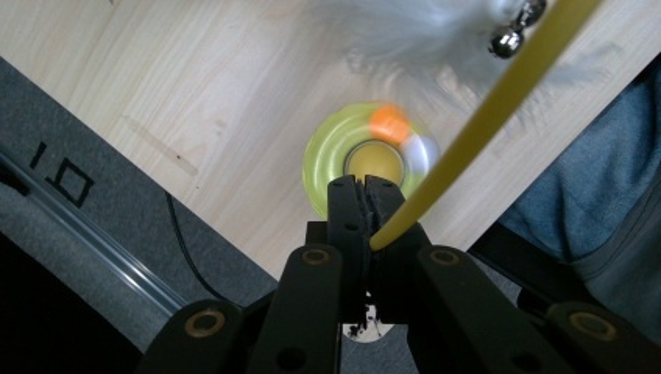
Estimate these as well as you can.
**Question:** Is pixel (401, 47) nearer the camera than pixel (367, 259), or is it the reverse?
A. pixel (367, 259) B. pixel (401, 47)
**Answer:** A

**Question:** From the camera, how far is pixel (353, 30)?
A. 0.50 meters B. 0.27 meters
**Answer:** B

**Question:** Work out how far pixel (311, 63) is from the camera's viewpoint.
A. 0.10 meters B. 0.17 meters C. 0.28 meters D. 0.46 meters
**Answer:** C

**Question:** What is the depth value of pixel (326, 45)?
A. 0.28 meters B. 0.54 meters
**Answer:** A

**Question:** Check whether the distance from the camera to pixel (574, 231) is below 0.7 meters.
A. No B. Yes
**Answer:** B

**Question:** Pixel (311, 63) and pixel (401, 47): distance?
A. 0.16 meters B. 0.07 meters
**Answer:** B

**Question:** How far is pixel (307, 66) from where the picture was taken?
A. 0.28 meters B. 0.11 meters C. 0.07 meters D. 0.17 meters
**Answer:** A

